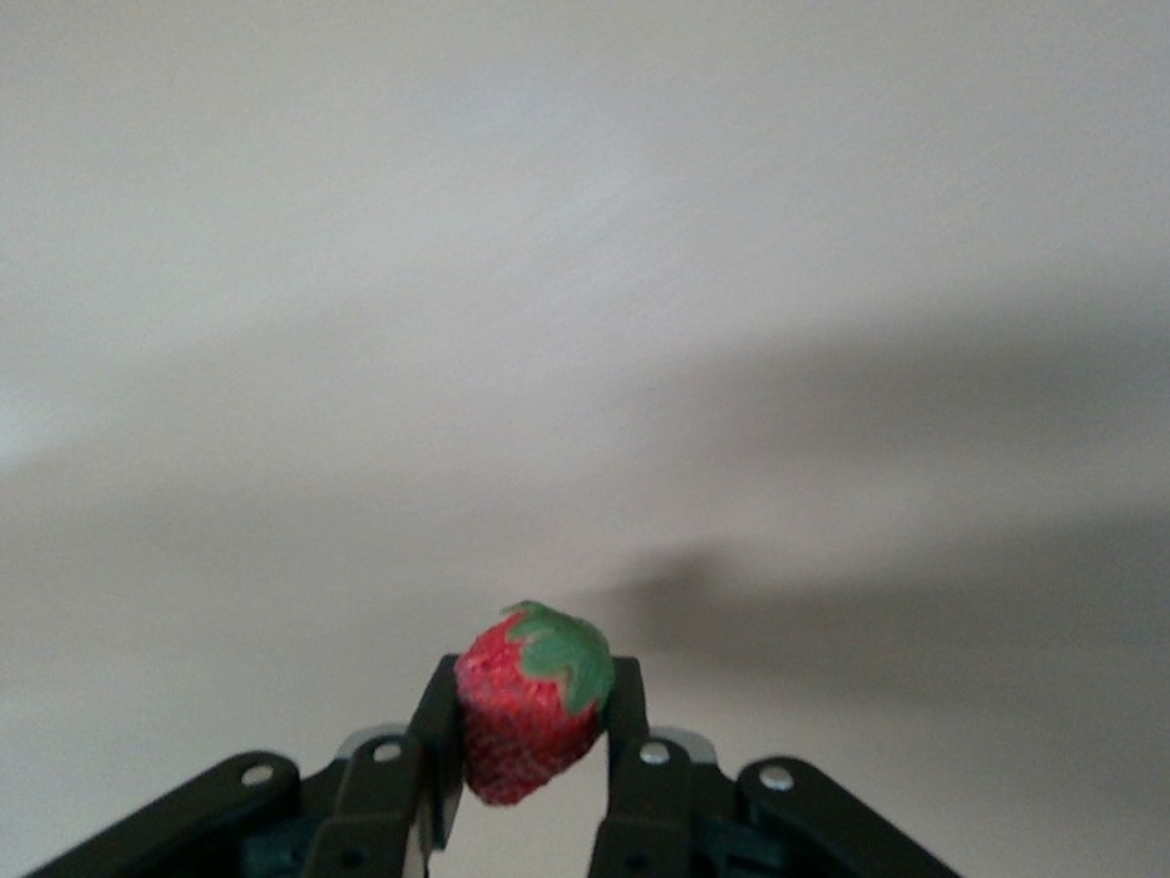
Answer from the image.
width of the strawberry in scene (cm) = 2.9
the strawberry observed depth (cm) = 13.4
